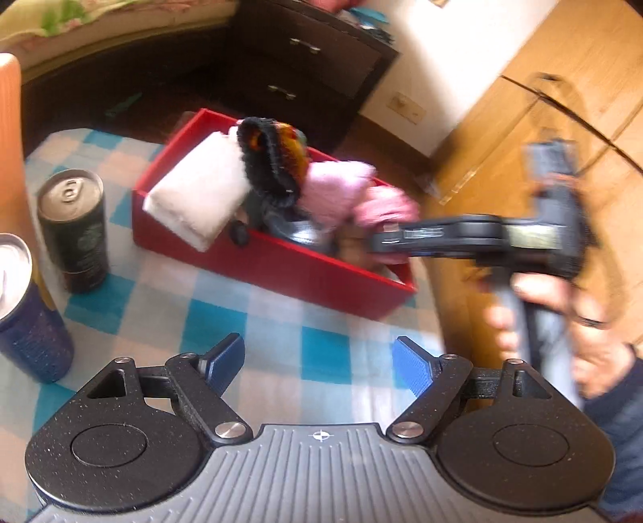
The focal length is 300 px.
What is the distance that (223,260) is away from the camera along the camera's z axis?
0.27 meters

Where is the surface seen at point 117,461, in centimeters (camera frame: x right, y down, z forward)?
(-4.1, 3.9, 4.1)

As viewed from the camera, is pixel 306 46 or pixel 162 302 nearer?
pixel 162 302

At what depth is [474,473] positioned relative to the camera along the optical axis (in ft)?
0.14

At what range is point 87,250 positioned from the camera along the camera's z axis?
0.16 metres

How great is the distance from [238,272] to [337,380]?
0.14m

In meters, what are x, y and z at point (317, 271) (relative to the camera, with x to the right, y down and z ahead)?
(-0.003, 0.000, 0.276)

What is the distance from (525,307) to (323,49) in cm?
94.3

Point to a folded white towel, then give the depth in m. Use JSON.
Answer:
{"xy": [197, 193], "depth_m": 0.199}

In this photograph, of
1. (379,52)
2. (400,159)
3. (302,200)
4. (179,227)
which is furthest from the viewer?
(400,159)

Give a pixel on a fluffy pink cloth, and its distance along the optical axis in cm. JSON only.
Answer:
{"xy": [338, 185], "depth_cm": 29.1}

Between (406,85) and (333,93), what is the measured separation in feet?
1.61

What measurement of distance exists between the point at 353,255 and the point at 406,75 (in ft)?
3.96

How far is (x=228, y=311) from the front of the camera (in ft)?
0.88

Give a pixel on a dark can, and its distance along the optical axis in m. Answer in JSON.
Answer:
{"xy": [76, 229], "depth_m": 0.145}

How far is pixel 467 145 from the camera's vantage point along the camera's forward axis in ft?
3.40

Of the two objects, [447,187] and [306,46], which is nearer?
[306,46]

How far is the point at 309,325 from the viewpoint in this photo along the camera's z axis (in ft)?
0.99

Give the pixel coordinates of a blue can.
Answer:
[28, 318]

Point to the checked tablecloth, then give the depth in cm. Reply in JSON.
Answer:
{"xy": [257, 322], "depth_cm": 27.7}

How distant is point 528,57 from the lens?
2.458 ft

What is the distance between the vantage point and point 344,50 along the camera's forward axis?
2.467 feet
